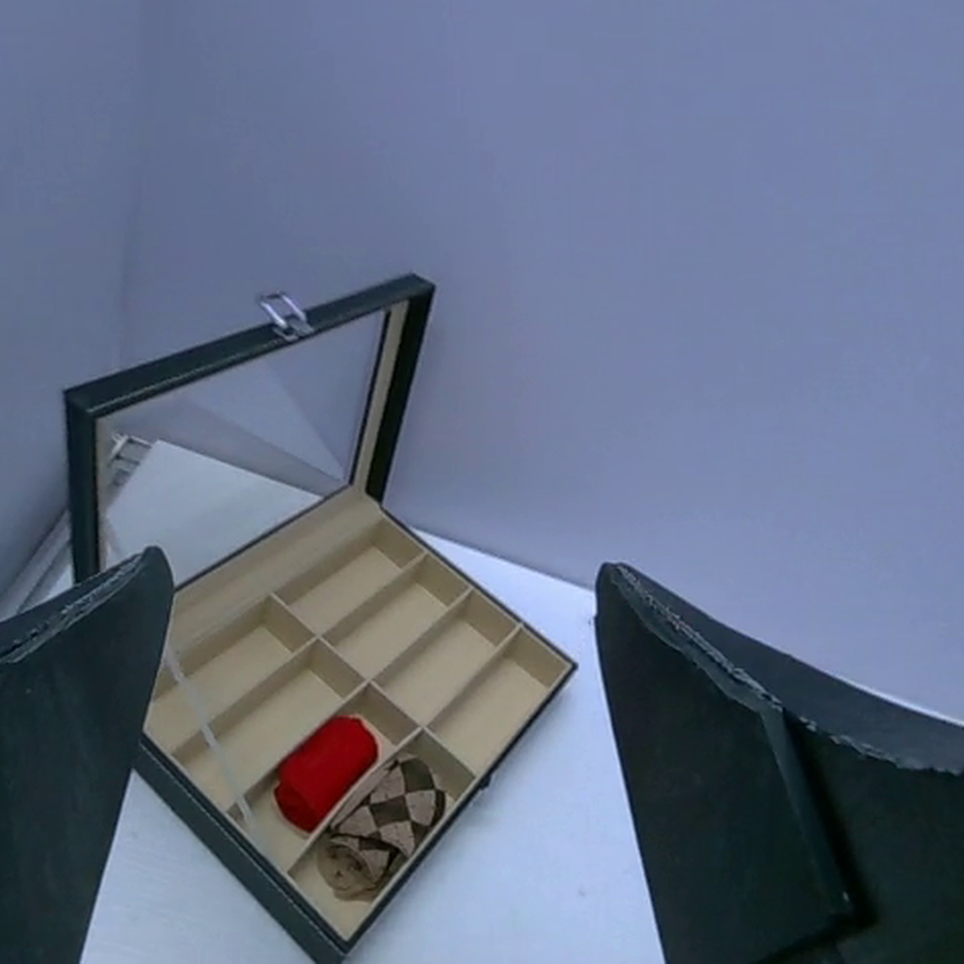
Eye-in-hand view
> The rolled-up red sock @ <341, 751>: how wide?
4.8 centimetres
